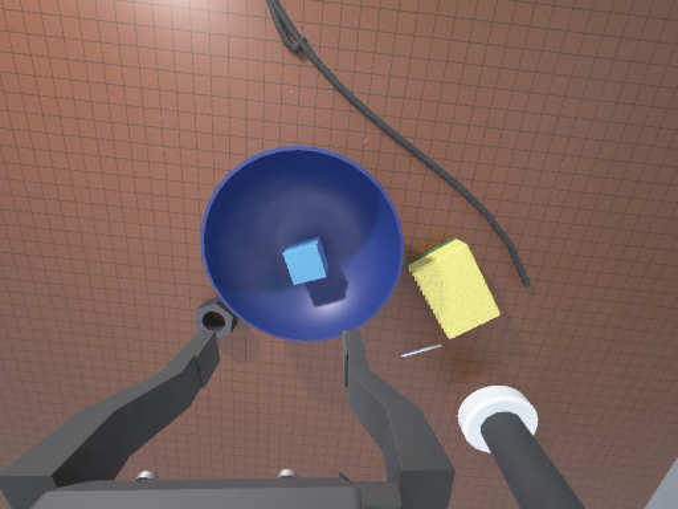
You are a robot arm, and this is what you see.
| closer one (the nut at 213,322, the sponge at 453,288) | the sponge |
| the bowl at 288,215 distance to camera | 27 cm |
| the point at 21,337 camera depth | 32 cm |
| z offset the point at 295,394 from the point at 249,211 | 9 cm |
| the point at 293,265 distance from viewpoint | 25 cm |
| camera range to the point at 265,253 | 28 cm |
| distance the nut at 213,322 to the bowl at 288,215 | 15 cm |
